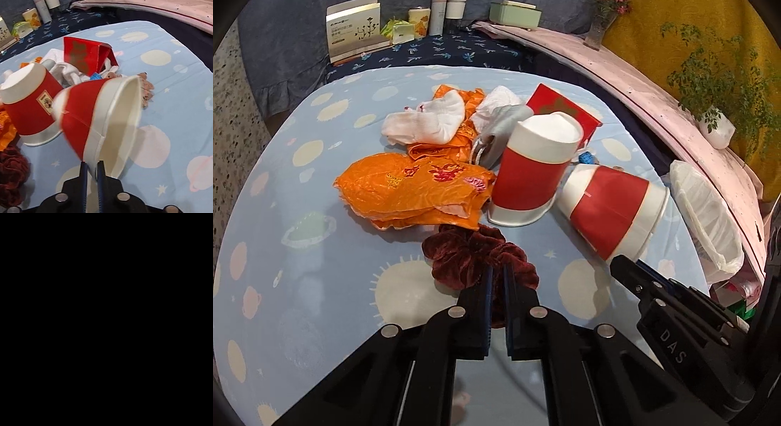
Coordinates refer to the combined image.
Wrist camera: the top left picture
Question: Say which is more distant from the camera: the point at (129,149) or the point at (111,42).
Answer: the point at (111,42)

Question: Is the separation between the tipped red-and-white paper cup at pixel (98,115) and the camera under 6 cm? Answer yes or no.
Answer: no

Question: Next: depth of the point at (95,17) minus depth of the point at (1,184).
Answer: about 56.7 cm

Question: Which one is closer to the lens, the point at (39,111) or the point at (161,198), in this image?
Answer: the point at (161,198)

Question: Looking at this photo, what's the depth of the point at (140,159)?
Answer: about 14.4 cm

